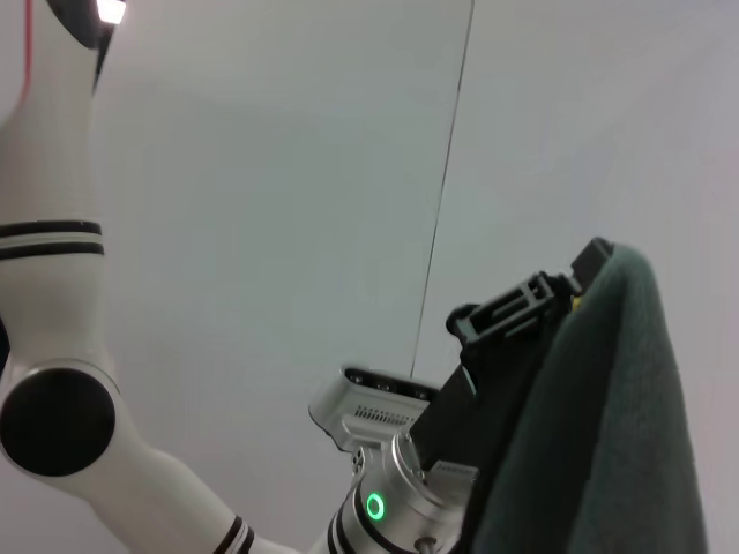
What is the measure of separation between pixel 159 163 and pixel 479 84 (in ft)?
1.199

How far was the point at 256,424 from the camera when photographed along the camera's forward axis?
71.2 cm

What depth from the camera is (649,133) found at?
2.733 ft

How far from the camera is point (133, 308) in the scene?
707 millimetres

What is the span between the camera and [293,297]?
0.734 m

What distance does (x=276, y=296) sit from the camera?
0.732m

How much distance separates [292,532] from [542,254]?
397 mm

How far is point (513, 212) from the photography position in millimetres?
785

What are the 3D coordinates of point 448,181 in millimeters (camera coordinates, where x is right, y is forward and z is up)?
(79, 779, 108)

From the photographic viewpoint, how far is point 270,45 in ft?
2.526

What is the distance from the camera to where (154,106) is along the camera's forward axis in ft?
2.419

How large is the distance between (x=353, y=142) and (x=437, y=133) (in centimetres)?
9.5

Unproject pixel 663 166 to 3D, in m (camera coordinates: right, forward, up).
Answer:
(0.336, 0.828, 0.132)

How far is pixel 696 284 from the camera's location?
2.652ft

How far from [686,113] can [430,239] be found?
1.179 ft

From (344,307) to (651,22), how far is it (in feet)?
1.710

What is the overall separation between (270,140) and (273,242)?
0.112 meters

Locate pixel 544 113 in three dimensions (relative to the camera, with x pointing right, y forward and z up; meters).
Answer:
(0.193, 0.812, 0.191)
